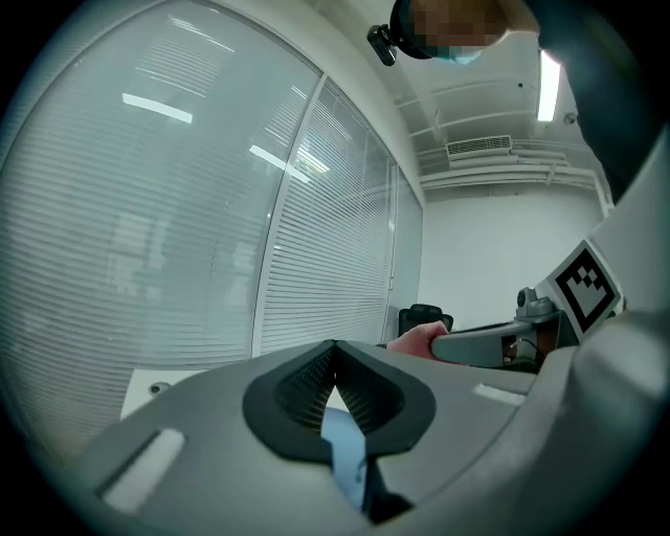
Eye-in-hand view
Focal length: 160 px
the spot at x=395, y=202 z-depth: 139.9 centimeters.
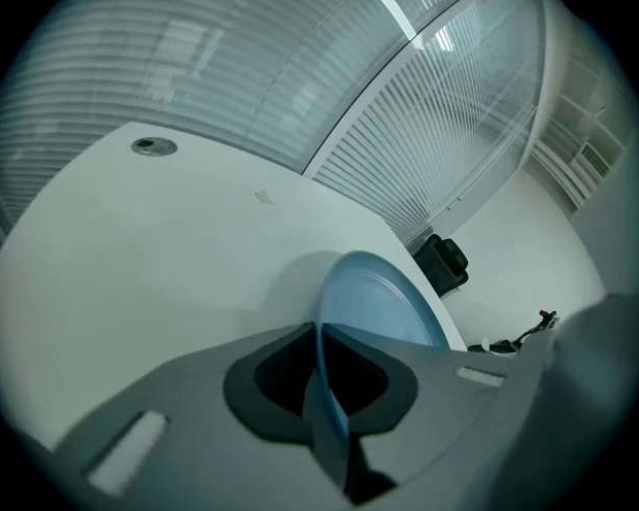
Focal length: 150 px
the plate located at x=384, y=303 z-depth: 19.5 centimeters.
